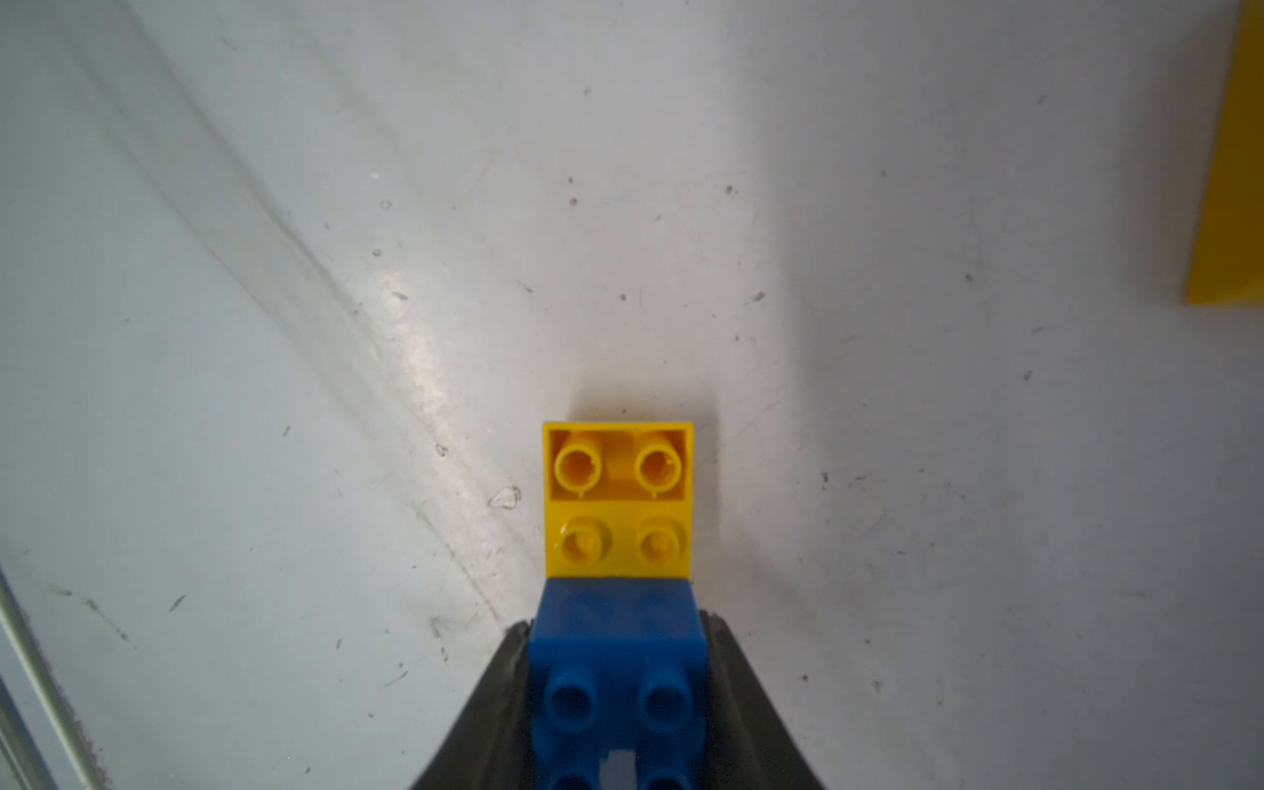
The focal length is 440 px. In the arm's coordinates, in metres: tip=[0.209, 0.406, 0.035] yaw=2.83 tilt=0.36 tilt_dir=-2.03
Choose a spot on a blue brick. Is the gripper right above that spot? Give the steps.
Blue brick: pixel (617, 690)
Going straight down, the gripper lands at: (616, 647)
Gap right in the image ≈ -0.001 m
Gap up in the image ≈ 0.006 m, after correcting for the viewing angle (in raw pixels, the point is below the landing spot)
Image right, in the arm's axes = (cos(yaw), sin(yaw)) = (cos(2.83), sin(2.83)) = (-0.952, 0.307)
Image up, in the arm's axes = (-sin(yaw), cos(yaw)) = (-0.307, -0.952)
Move = gap right × image right + gap up × image up = -0.001 × (-0.952, 0.307) + 0.006 × (-0.307, -0.952) = (-0.001, -0.006) m
Goal = tip + move = (0.209, 0.406) + (-0.001, -0.006) = (0.208, 0.400) m
Length of the move = √((-0.001)² + (-0.006)²) = 0.006 m
Lined up (within 0.02 m)? 0.006 < 0.02, so yes
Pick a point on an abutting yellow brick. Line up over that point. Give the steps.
Abutting yellow brick: pixel (620, 500)
Going straight down, the gripper lands at: (616, 647)
Gap right in the image ≈ 0.001 m
Gap up in the image ≈ 0.031 m
Image right, in the arm's axes = (cos(yaw), sin(yaw)) = (cos(2.83), sin(2.83)) = (-0.952, 0.307)
Image up, in the arm's axes = (-sin(yaw), cos(yaw)) = (-0.307, -0.952)
Move = gap right × image right + gap up × image up = 0.001 × (-0.952, 0.307) + 0.031 × (-0.307, -0.952) = (-0.010, -0.029) m
Goal = tip + move = (0.209, 0.406) + (-0.010, -0.029) = (0.199, 0.377) m
Length of the move = √((-0.010)² + (-0.029)²) = 0.031 m
Lined up to begin with (within 0.02 m)? 0.031 ≥ 0.02, so no
